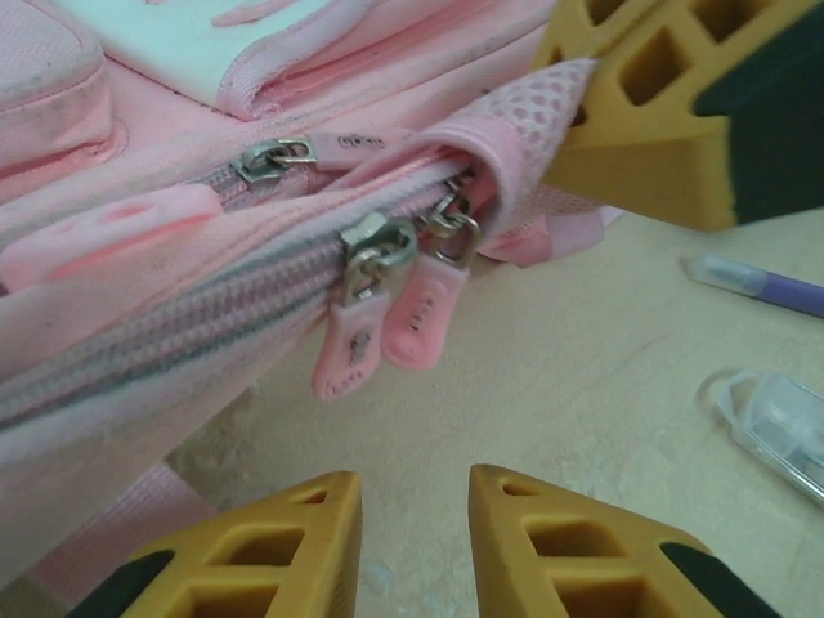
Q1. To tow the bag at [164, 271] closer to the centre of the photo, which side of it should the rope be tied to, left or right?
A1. right

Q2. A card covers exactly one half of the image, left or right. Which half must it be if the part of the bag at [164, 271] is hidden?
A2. left

